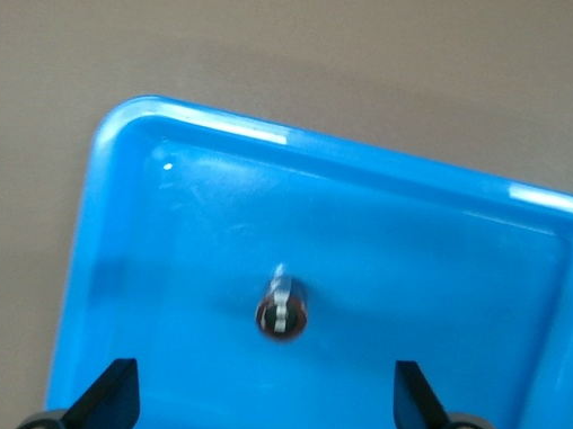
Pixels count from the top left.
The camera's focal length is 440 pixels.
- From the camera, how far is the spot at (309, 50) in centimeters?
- It's roughly 27.5 centimeters from the lens.
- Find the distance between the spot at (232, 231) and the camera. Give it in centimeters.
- I'd estimate 28.7 centimeters.
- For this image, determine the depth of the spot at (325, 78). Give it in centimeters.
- About 27.6 centimeters from the camera.
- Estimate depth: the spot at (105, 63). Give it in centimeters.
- The spot at (105, 63) sits about 28.1 centimeters away.
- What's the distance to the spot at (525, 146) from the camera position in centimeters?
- The depth is 27.5 centimeters.
